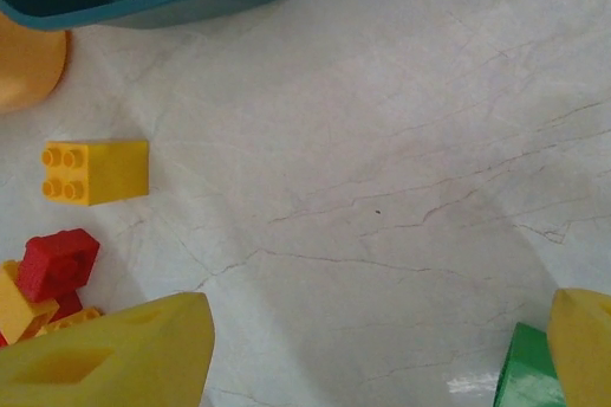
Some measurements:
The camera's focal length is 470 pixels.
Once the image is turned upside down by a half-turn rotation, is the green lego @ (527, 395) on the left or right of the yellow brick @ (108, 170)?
left

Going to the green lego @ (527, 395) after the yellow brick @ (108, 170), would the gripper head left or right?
right

